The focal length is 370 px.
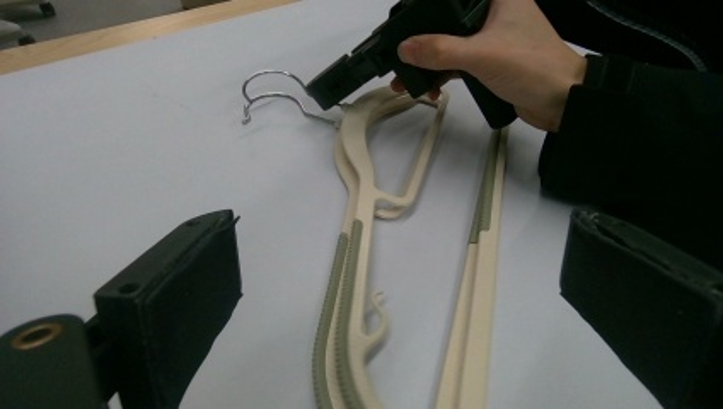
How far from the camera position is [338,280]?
7.55 inches

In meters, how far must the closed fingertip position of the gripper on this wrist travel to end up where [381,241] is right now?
0.11

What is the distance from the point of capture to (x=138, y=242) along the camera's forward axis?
0.20 meters

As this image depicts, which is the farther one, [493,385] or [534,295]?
[534,295]

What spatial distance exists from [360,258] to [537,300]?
100 millimetres

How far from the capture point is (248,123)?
11.21 inches

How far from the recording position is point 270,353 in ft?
0.55

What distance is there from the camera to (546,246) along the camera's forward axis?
229 millimetres

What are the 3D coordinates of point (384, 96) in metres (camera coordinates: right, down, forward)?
(0.021, -0.089, 0.307)

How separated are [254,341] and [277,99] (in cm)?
20.7

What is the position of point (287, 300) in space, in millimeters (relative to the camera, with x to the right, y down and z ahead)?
(-37, 49, 187)

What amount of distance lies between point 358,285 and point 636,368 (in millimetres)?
130

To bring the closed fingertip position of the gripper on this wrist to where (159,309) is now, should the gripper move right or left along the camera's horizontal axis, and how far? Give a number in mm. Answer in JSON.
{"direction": "left", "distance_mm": 45}

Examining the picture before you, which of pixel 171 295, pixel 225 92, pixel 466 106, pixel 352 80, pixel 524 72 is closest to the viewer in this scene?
pixel 171 295

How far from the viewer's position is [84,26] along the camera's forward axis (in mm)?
1591

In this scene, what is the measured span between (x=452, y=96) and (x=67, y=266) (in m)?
0.31

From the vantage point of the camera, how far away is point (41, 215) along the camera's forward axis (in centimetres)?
20.7

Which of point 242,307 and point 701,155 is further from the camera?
point 701,155

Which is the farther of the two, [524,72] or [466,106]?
[466,106]

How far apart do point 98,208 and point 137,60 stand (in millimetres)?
182

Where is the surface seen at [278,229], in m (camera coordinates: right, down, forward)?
(-0.048, 0.015, 0.218)

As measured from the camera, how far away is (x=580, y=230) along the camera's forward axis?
0.08m

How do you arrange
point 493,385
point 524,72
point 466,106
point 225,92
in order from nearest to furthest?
1. point 493,385
2. point 524,72
3. point 225,92
4. point 466,106

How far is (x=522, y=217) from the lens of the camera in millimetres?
244

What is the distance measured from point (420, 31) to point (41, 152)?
0.26 meters

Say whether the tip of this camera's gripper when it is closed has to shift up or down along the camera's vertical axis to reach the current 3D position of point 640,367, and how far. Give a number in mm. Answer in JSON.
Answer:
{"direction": "down", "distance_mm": 26}

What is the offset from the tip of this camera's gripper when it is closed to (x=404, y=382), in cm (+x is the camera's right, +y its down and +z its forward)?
(1.0, 7.4, 5.3)
